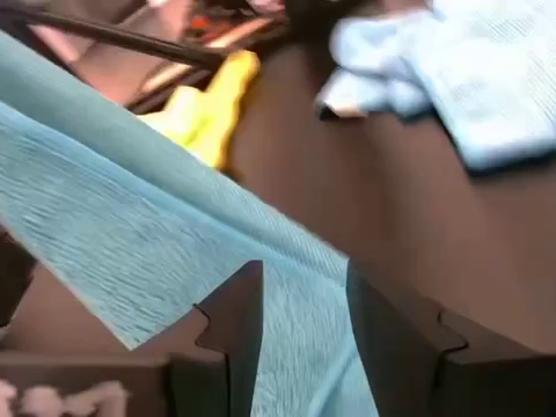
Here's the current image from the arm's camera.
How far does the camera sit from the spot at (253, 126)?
About 40.0 cm.
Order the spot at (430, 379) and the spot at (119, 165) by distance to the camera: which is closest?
The spot at (430, 379), I think.
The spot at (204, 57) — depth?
The spot at (204, 57) sits about 52.3 cm away.
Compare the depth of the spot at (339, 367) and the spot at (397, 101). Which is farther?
Farther: the spot at (397, 101)
